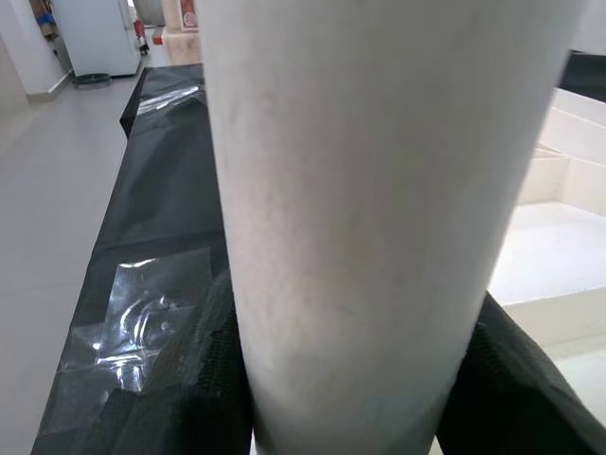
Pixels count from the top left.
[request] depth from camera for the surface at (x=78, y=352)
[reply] approx. 20.5 cm
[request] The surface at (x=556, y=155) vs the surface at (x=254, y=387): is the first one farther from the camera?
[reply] yes
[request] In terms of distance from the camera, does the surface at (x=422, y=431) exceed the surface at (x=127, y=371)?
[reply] no
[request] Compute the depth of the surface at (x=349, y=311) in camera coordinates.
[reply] approx. 5.4 cm
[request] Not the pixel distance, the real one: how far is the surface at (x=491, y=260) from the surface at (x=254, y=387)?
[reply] approx. 4.4 cm
